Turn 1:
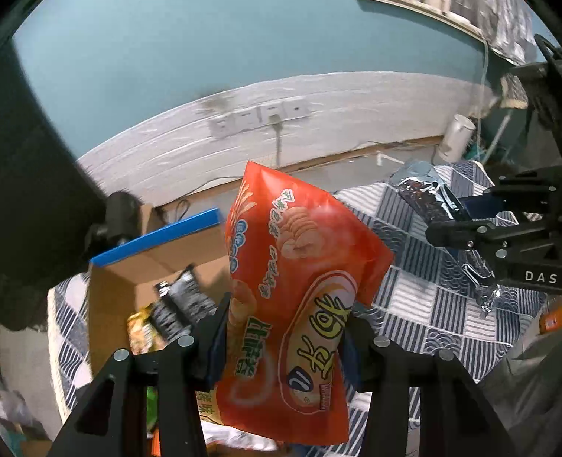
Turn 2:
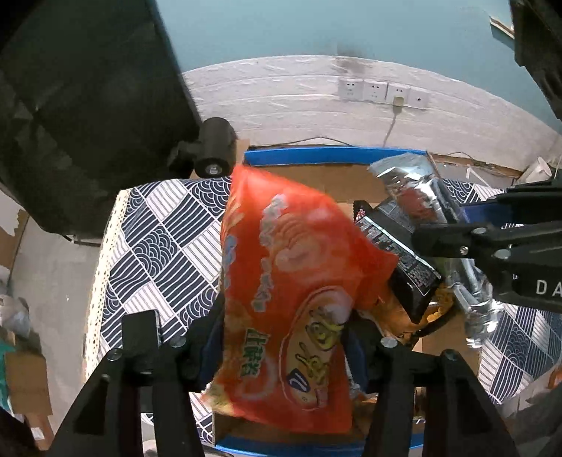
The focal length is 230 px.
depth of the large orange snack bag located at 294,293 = 91 millimetres.
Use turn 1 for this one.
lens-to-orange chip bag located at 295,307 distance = 89 millimetres.
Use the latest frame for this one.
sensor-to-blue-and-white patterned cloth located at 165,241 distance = 337 millimetres.
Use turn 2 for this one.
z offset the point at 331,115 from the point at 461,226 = 644 millimetres.
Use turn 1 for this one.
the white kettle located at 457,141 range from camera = 803 millimetres.
